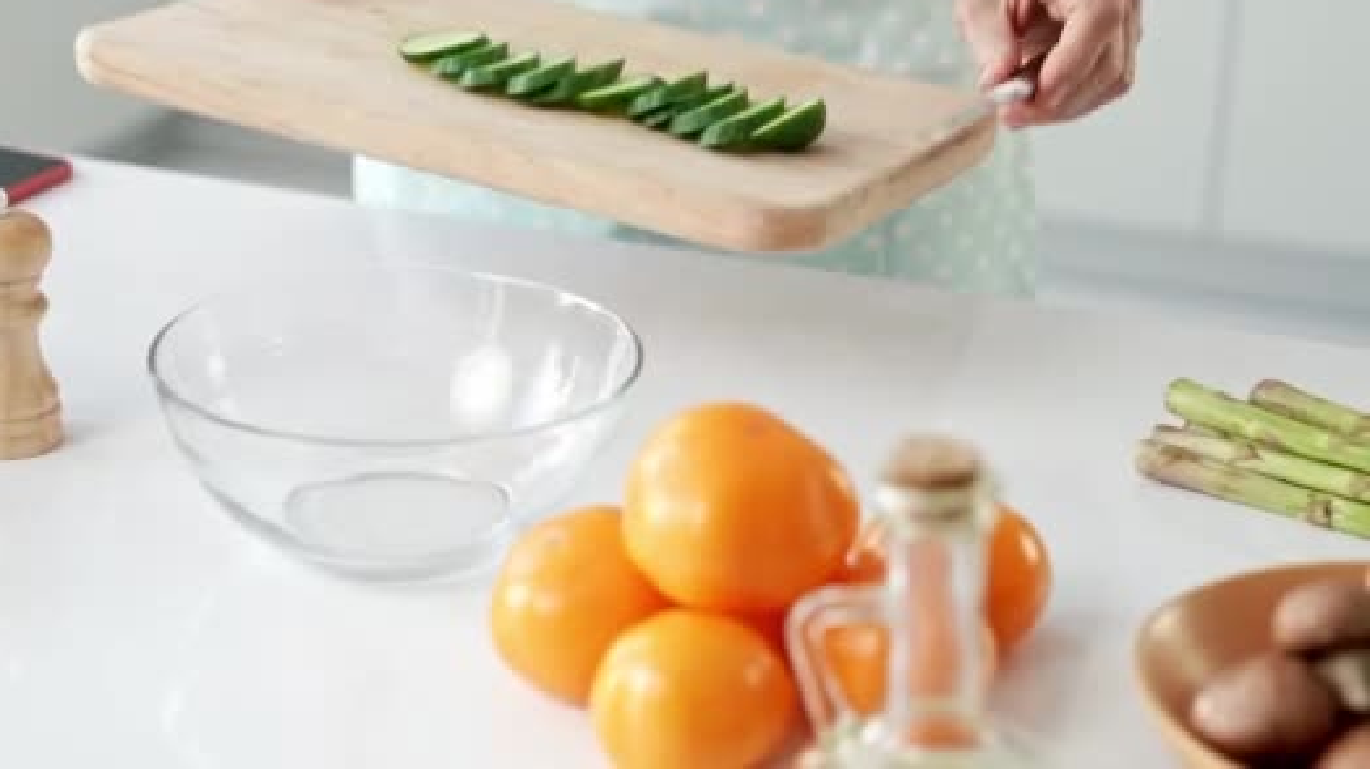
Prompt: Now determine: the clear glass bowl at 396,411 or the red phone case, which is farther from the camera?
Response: The red phone case

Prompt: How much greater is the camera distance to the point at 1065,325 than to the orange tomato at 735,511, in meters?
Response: 0.43 m

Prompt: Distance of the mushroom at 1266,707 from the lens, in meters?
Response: 1.31 m

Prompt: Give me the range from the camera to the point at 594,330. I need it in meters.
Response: 1.67 m

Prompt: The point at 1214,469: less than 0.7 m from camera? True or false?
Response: False

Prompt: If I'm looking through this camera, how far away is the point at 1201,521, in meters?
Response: 1.61 m

